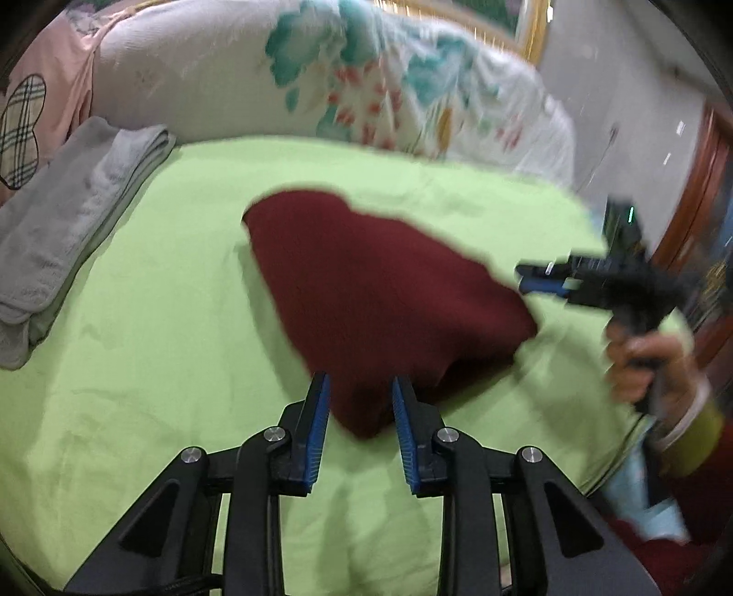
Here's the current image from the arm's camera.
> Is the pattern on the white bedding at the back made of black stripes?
No, the white bedding at the back has a floral pattern that includes teal and red.
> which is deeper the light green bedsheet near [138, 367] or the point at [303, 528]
light green bedsheet near [138, 367]
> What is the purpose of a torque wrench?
A torque wrench is used to tighten a fastener to a specified torque.
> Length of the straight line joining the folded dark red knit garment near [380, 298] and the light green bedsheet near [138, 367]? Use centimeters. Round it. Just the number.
21
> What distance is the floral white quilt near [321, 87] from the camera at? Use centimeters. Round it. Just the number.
45
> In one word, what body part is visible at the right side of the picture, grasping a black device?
Hand
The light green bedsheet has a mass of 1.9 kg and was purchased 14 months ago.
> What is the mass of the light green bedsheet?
1.9 kg
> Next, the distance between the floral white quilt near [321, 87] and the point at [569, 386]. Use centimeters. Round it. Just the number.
67
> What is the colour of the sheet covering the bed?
The sheet covering the bed is light green.
